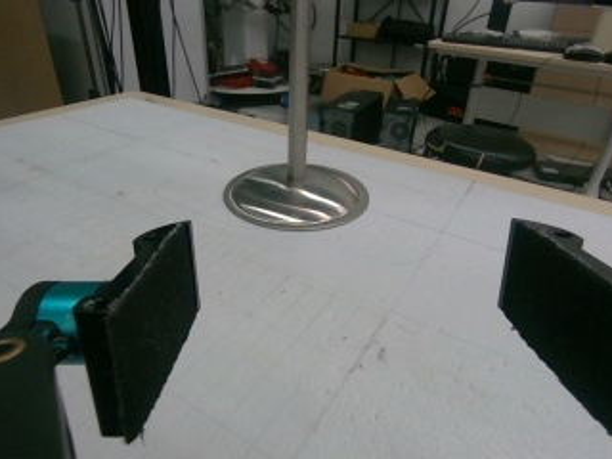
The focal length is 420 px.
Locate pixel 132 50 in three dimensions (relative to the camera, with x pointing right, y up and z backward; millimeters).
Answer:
(-633, 655, -1512)

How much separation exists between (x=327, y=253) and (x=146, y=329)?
0.900 ft

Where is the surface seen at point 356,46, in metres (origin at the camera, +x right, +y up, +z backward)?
(0.427, 1.536, -3.483)

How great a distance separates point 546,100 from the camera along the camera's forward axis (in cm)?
184.0

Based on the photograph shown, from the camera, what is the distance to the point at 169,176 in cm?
45.6

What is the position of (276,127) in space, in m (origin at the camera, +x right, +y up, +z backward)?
(-0.043, 0.151, -0.612)

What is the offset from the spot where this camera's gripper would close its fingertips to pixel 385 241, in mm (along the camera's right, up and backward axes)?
(60, -4, -247)

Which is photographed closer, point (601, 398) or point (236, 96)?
point (601, 398)

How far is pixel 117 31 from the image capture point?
136.0cm

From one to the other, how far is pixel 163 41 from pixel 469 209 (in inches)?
56.44

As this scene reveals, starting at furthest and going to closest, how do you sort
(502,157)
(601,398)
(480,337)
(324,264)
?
(502,157) > (324,264) > (480,337) > (601,398)

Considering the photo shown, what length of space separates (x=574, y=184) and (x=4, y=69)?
7.966ft

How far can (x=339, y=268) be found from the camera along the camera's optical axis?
325 mm

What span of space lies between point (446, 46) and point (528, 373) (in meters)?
1.527

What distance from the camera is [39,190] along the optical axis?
418 mm

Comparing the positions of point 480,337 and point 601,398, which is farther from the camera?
point 480,337

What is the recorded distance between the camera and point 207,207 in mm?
400

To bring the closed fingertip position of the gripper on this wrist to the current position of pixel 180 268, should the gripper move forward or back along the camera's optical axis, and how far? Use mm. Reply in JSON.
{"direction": "back", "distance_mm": 22}

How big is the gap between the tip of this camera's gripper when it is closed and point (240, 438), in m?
0.139

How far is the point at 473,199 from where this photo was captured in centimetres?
43.4

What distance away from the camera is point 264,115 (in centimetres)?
288.5

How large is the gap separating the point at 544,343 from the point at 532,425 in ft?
0.551

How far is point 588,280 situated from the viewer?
0.072m

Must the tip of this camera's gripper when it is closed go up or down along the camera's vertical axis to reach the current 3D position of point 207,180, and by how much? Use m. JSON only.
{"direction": "up", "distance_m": 0.059}

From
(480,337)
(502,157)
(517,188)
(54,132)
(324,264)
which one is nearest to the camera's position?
(480,337)

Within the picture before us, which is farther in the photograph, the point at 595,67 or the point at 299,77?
the point at 595,67

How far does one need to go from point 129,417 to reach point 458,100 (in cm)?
304.9
